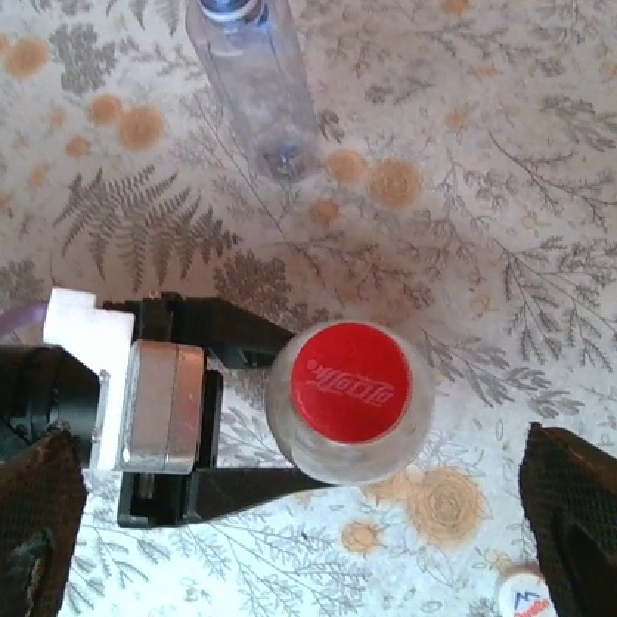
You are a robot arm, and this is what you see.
In the end effector's own frame, reaching the small white round plastic cap seen at x=526, y=592 takes a move of 5.2 inches to the right, 9.4 inches down and 5.3 inches forward.
Measured left/right from the fingertips, the round red plastic screw cap seen at x=349, y=378 sits 0.6 inches to the right.
